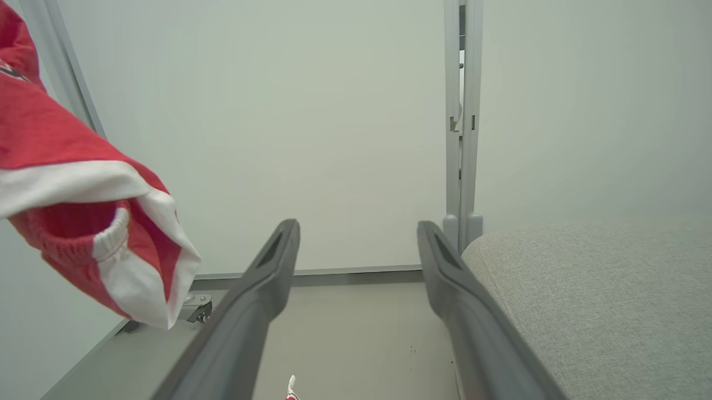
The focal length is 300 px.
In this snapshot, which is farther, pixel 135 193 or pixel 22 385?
pixel 22 385

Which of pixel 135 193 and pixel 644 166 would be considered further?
pixel 644 166

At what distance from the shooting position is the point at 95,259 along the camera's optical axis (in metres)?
0.14

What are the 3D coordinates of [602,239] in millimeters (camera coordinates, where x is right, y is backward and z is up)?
(346, -417, -55)

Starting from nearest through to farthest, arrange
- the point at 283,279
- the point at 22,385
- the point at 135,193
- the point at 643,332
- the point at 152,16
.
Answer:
the point at 283,279
the point at 135,193
the point at 643,332
the point at 22,385
the point at 152,16

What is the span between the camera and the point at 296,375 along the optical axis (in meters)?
0.67

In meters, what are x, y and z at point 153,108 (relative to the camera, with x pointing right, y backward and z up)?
(-0.548, -0.775, 0.249)

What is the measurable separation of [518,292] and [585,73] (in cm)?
59.3

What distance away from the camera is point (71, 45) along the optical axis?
718mm

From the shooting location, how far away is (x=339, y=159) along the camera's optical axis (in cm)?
79.5

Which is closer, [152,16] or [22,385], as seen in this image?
[22,385]

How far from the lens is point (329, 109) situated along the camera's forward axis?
2.463 ft

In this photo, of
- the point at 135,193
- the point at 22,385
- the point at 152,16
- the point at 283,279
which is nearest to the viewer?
the point at 283,279

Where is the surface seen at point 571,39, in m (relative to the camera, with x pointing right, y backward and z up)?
(0.474, -0.651, 0.353)

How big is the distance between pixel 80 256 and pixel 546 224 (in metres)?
0.58

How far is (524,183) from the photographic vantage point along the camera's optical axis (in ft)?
2.54

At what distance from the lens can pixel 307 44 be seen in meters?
0.70

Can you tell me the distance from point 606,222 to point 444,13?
52.7cm

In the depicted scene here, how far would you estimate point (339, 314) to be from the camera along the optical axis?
83.9 centimetres

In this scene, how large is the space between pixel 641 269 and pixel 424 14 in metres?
0.61

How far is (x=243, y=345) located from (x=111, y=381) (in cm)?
98.1

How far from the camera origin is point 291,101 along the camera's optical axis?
0.75 meters

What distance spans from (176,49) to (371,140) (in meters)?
0.54
